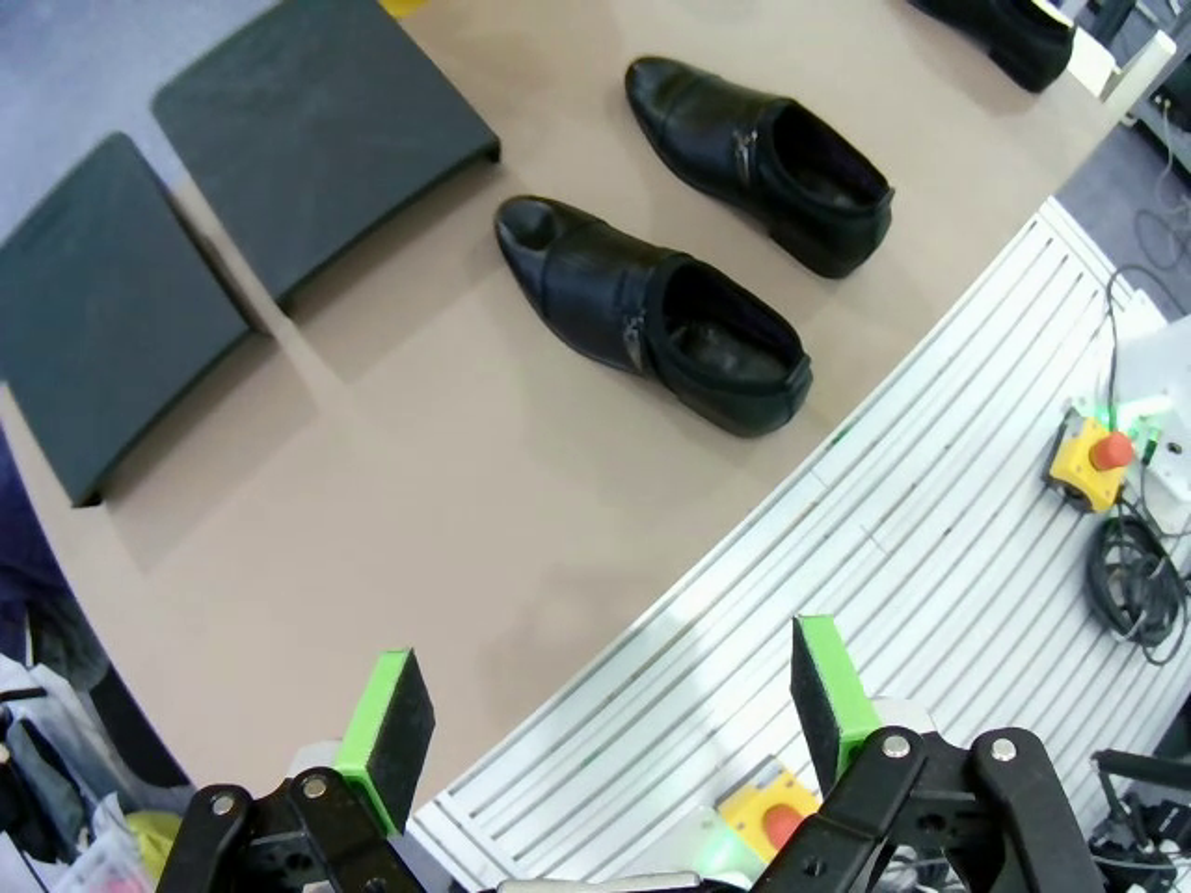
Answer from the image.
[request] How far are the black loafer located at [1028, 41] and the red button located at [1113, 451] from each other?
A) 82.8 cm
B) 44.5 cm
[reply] B
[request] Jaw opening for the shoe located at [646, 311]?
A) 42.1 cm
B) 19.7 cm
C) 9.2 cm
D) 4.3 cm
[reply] C
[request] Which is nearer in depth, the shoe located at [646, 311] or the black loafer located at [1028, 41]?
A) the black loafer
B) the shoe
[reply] B
